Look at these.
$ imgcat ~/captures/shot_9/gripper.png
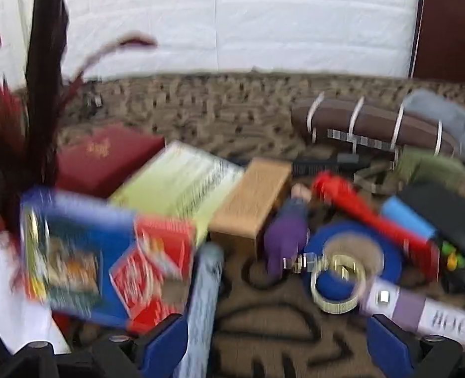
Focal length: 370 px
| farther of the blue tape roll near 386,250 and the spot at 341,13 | the spot at 341,13 |
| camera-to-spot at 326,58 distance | 554 mm |
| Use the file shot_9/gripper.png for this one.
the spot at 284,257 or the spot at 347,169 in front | the spot at 284,257 |
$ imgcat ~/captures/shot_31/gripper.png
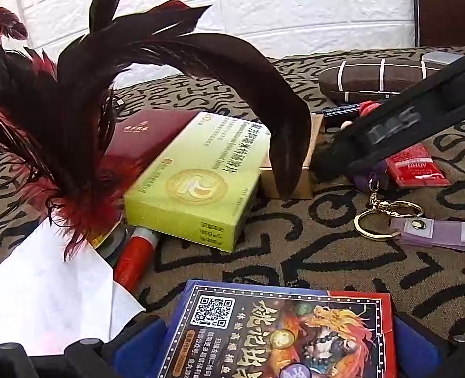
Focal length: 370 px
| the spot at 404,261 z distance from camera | 140 mm |
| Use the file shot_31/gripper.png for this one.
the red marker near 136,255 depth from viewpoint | 167 mm |
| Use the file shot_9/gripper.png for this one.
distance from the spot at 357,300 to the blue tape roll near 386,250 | 41 mm |
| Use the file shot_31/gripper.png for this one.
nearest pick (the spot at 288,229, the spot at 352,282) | the spot at 352,282 |
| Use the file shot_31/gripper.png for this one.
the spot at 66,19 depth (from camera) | 508 mm |
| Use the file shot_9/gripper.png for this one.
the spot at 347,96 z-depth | 320 mm |
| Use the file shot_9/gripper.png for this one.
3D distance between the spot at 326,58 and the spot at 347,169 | 341 mm |
